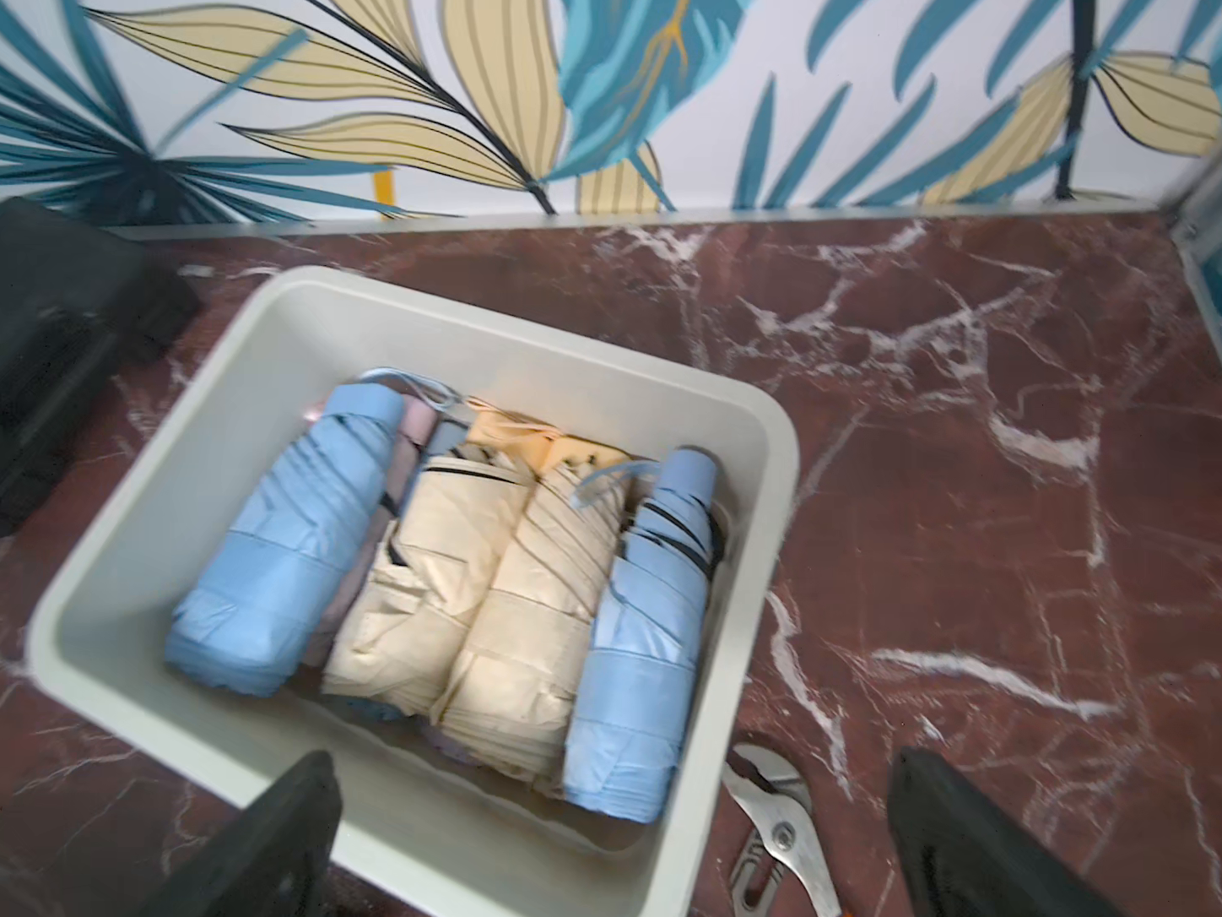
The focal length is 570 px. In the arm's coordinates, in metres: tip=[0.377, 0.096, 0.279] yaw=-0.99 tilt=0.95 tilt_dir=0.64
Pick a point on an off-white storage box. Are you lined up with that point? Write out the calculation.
Off-white storage box: pixel (110, 568)
Spot straight below the gripper: (652, 779)
Gap right in the image ≈ -0.247 m
Gap up in the image ≈ 0.079 m
Image right, in the arm's axes = (cos(yaw), sin(yaw)) = (cos(-0.99), sin(-0.99)) = (0.549, -0.836)
Image up, in the arm's axes = (-sin(yaw), cos(yaw)) = (0.836, 0.549)
Move = gap right × image right + gap up × image up = -0.247 × (0.549, -0.836) + 0.079 × (0.836, 0.549) = (-0.070, 0.250) m
Target = tip + move = (0.377, 0.096) + (-0.070, 0.250) = (0.307, 0.346) m
Distance to move = √((-0.070)² + 0.250²) = 0.260 m
Lined up (within 0.02 m)? 0.260 ≥ 0.02, so no
